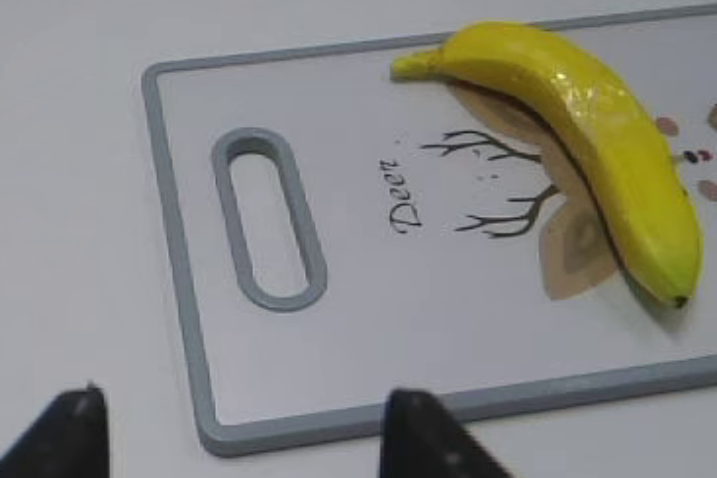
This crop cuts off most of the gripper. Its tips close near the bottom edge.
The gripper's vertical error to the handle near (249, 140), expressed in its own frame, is 62 mm down.
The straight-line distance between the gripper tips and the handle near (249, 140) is 363 mm.
